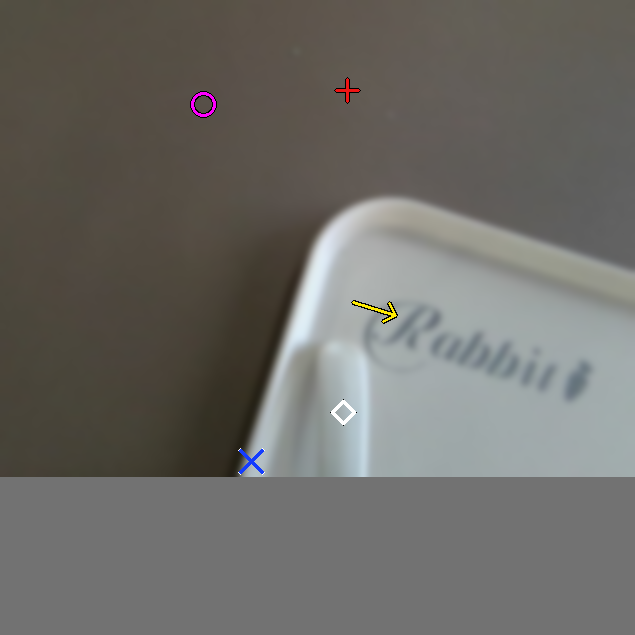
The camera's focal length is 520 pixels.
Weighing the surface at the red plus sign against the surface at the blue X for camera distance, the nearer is the surface at the blue X.
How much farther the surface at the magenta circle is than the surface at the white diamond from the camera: 2 in.
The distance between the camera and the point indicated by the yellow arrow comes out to 8 in.
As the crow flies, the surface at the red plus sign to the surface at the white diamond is 5 in.
